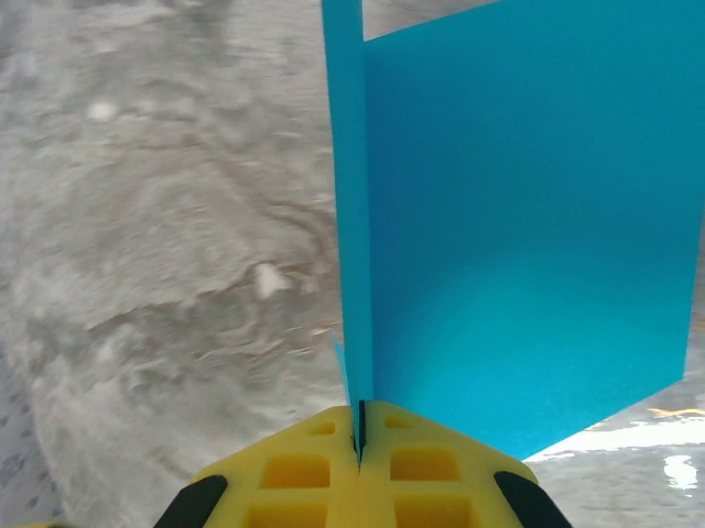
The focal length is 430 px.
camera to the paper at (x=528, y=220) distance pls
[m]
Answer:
0.13 m
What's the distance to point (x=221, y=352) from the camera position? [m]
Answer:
0.26 m
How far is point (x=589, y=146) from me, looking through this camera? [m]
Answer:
0.12 m
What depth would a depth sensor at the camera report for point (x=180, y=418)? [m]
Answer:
0.31 m
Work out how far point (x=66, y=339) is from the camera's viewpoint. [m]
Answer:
0.41 m
